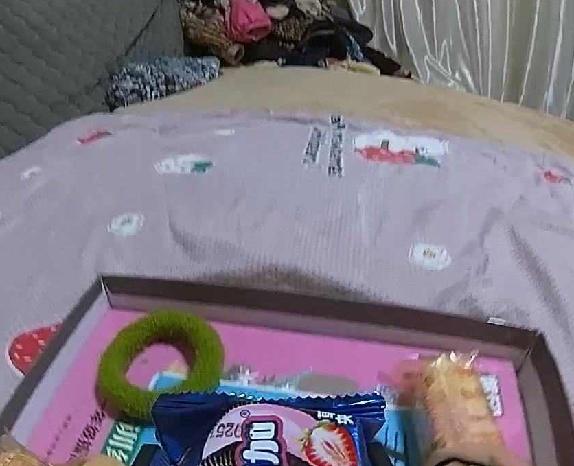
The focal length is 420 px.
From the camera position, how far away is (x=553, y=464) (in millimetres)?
171

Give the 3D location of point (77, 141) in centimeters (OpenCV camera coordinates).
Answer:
(-33.6, -16.9, 62.9)

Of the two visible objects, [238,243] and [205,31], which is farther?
[205,31]

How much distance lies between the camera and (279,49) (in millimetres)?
1560

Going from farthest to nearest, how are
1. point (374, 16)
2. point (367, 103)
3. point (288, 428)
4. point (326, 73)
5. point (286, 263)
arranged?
point (374, 16) > point (326, 73) > point (367, 103) > point (286, 263) > point (288, 428)

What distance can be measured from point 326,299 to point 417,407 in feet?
0.29

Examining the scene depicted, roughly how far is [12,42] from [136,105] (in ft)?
1.18

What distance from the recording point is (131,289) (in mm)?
278

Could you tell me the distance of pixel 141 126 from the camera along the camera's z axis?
26.70 inches

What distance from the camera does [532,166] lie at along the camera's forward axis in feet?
1.97

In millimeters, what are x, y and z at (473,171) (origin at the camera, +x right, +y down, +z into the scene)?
(251, -95, 535)

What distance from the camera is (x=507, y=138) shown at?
0.79m

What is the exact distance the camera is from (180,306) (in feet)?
0.90

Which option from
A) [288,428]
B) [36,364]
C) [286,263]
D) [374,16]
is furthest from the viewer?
[374,16]

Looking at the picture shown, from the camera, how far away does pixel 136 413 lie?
19.9 centimetres

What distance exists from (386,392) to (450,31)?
2309 mm

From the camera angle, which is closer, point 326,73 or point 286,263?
point 286,263

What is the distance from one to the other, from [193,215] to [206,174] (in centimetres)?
10.1

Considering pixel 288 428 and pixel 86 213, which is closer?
pixel 288 428

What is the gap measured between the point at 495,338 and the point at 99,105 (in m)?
1.05

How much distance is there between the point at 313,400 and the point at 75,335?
197 mm

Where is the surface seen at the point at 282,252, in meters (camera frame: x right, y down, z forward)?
(-0.004, 0.015, 0.334)

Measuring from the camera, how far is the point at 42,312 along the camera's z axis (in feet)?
0.93
